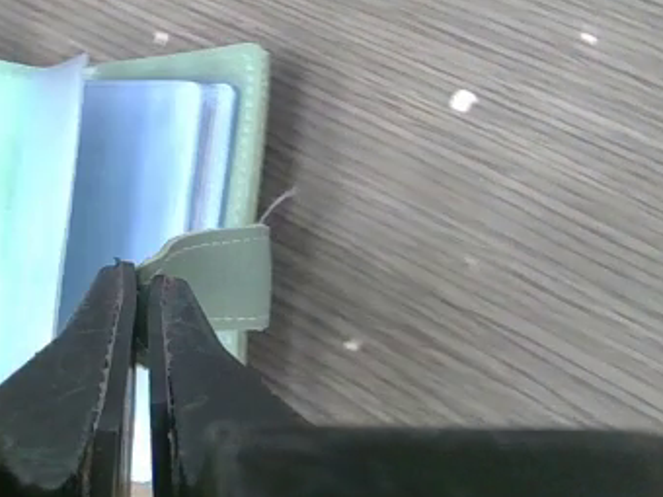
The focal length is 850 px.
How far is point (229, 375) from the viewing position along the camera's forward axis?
0.10 meters

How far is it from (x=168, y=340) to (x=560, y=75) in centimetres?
12.5

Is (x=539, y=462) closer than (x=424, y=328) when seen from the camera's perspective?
Yes

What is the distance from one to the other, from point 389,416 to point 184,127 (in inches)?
3.23

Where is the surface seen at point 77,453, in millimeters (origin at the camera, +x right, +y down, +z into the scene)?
(-22, 18, 70)

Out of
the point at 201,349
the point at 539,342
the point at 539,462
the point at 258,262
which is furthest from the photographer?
the point at 539,342

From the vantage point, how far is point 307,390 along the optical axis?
0.687ft

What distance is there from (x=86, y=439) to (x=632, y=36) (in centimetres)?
15.9

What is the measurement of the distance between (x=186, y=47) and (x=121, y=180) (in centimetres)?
4.6

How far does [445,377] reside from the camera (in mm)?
202

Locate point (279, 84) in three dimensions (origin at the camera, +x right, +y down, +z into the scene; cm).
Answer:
(-1.4, -4.1, 21.3)

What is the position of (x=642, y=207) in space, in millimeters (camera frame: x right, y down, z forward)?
(63, -9, 193)

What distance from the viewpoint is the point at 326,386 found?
20.8 cm

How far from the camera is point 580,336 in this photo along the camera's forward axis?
0.20m

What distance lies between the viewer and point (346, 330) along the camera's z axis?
20.7cm

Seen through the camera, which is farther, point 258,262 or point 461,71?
point 461,71

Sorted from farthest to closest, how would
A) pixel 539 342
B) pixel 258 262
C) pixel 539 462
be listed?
pixel 539 342
pixel 258 262
pixel 539 462

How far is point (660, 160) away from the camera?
0.19 meters

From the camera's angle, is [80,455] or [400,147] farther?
[400,147]

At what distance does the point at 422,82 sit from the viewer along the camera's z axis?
205 mm

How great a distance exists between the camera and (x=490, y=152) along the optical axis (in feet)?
0.66

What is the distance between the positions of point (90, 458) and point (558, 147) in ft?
0.49

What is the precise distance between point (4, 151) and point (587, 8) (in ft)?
0.46
